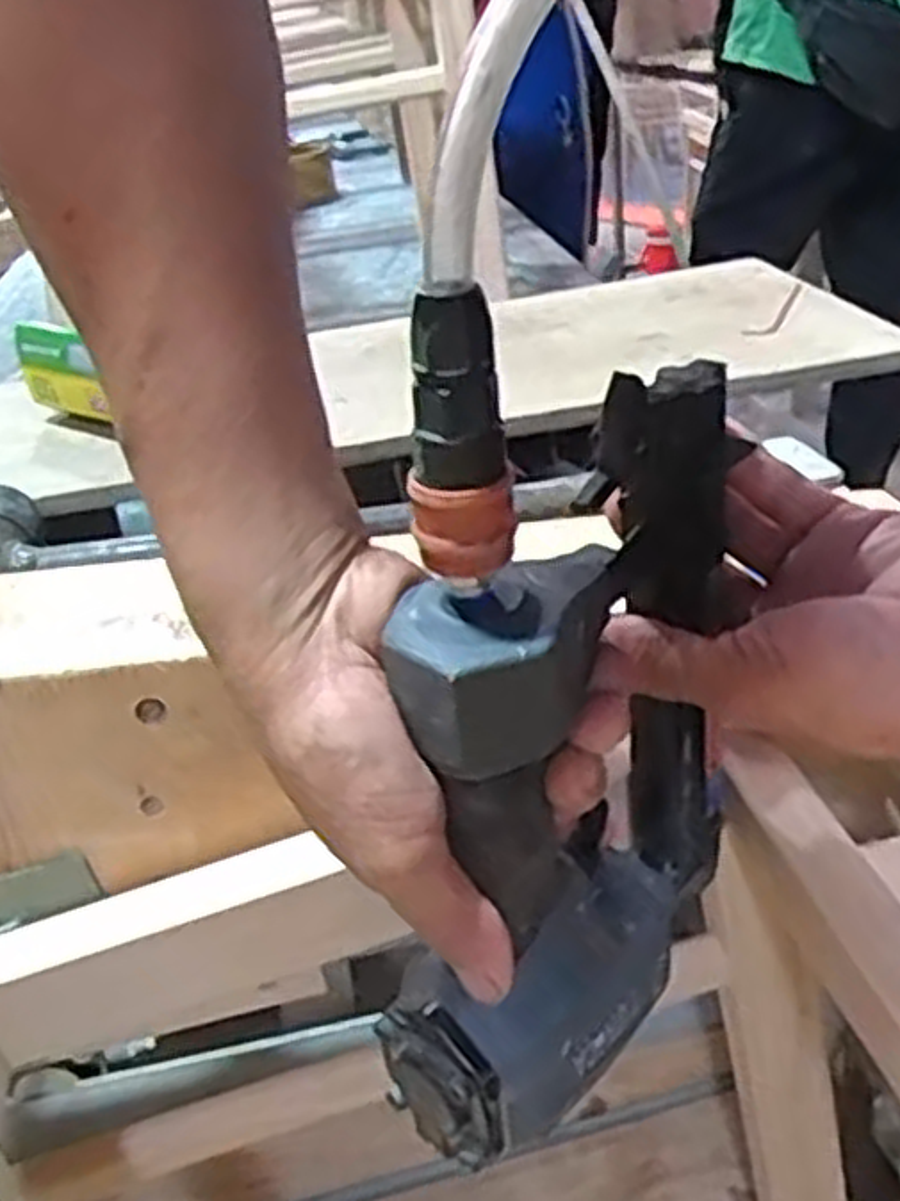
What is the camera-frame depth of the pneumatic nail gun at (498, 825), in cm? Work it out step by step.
Opposite edges: (615, 375), (596, 1081)
True size across the line of sight ≈ 23.2 cm
Size in pixels = √((615 - 596)² + (1081 - 375)²) = 706 px
Focal length ≈ 1170 px
Distance from the camera = focal length · true size / size in pixels = 1170 · 23.2 / 706 = 38.4 cm
